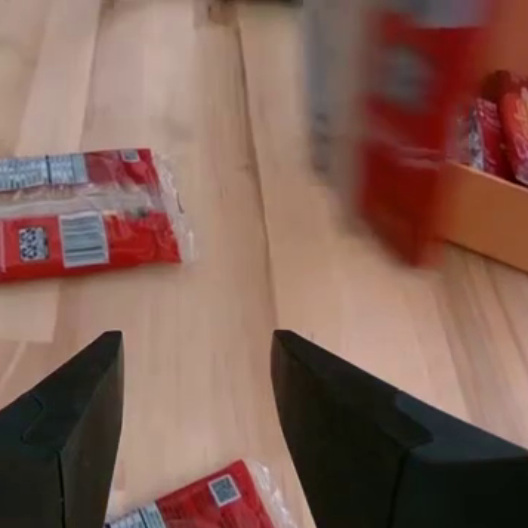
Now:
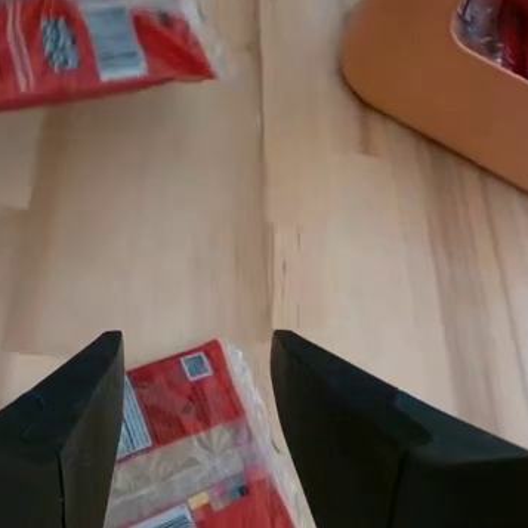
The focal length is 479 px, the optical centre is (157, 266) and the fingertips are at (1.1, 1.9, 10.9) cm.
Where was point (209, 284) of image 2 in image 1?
[228, 401]
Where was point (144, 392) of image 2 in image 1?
[175, 523]
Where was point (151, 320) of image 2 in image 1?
[175, 445]
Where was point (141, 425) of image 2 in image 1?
out of view
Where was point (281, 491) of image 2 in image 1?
out of view
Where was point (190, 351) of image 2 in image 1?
[217, 473]
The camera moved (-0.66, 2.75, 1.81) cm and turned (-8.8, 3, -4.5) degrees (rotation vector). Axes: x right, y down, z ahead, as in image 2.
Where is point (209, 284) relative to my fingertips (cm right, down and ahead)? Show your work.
In image 1: (228, 401)
Lens distortion: small
Corrected for the turn = (228, 401) rotated by (8.8, -3, 4.5) degrees = (193, 328)
Shift in y = 328 - 284 = 44 px
Pixels from centre = 328 - 266 = 62 px
Depth = (focal length * move down - pixels from centre * move ahead) / shift = (479 * 2.75 - 62 * 1.81) / 44 = (1317.25 - 112.22) / 44 = 1205.03 / 44 = 27.4 cm
Right of the camera = (x - centre x) * depth / focal length = (209 - 157) * 27.4 / 479 = 3.0 cm
Down from the camera = (y - centre y) * depth / focal length = (284 - 266) * 27.4 / 479 = 1.0 cm
Offset = (right, down, depth) - fingertips = (3.0, 1.0, 27.4) - (1.1, 1.9, 10.9) = (1.9, -0.9, 16.5) cm
Between the fingers? no
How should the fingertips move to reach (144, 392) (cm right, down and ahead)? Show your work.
In image 1: (175, 523)
Lens distortion: small
Corrected for the turn = (175, 523) rotated by (8.8, -3, 4.5) degrees = (133, 435)
Shift in y = 435 - 392 = 43 px
Pixels from centre = 435 - 266 = 169 px
Depth = (focal length * move down - pixels from centre * move ahead) / shift = (479 * 2.75 - 169 * 1.81) / 43 = (1317.25 - 305.89) / 43 = 1011.36 / 43 = 23.5 cm
Right of the camera = (x - centre x) * depth / focal length = (144 - 157) * 23.5 / 479 = -0.6 cm
Down from the camera = (y - centre y) * depth / focal length = (392 - 266) * 23.5 / 479 = 6.2 cm
Offset = (right, down, depth) - fingertips = (-0.6, 6.2, 23.5) - (1.1, 1.9, 10.9) = (-1.7, 4.3, 12.6) cm
Between the fingers? no
